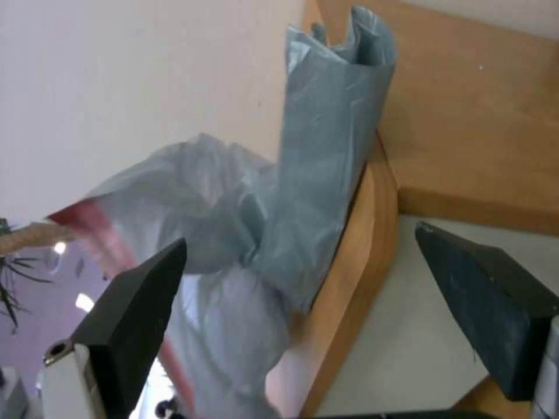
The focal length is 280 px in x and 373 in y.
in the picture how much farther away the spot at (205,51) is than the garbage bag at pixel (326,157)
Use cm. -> 26.5
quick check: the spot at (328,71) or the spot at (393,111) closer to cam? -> spot at (328,71)
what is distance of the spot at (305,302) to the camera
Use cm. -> 20.8
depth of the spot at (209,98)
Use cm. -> 45.8
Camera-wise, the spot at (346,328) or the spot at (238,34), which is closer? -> spot at (346,328)
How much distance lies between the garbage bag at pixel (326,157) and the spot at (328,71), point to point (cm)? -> 3.5
